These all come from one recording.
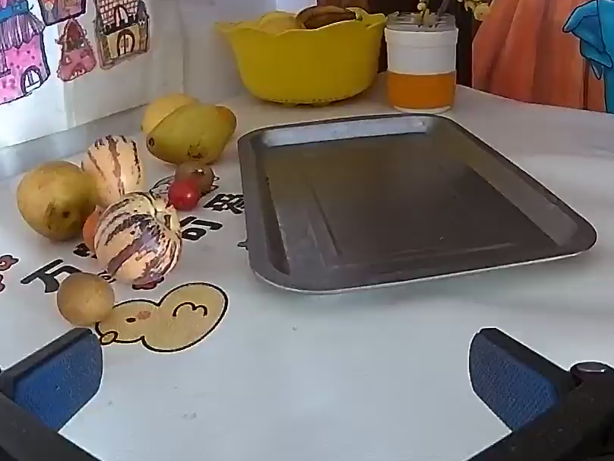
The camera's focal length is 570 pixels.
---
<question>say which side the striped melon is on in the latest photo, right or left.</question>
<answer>Left</answer>
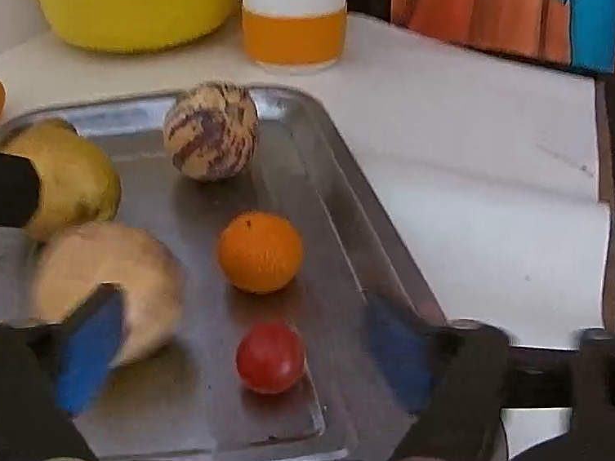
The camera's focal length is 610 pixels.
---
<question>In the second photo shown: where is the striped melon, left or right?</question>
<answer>Left</answer>
